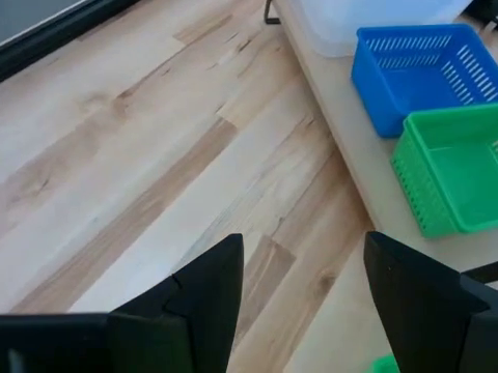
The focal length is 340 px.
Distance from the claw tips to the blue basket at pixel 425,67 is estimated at 369mm.
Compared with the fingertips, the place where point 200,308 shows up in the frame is lower.
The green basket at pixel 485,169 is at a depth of 364mm.
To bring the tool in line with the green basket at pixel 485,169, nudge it right.
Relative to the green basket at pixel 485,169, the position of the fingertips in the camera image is lower.
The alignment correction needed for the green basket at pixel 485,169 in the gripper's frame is 221mm to the right and 48mm down.
